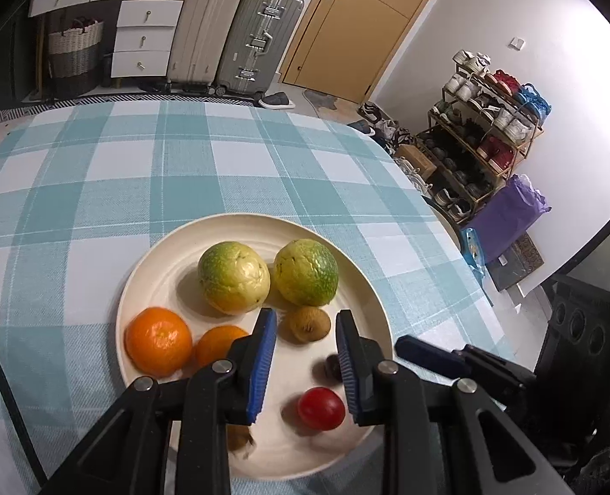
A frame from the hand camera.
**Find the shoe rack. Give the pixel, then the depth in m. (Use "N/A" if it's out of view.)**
(477, 130), 1.272 meters

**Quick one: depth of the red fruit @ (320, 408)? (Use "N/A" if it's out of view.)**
0.140 meters

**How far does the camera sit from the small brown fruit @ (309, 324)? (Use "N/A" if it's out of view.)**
0.174 meters

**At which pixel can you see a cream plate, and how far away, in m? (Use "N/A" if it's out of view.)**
(151, 276), 0.159 meters

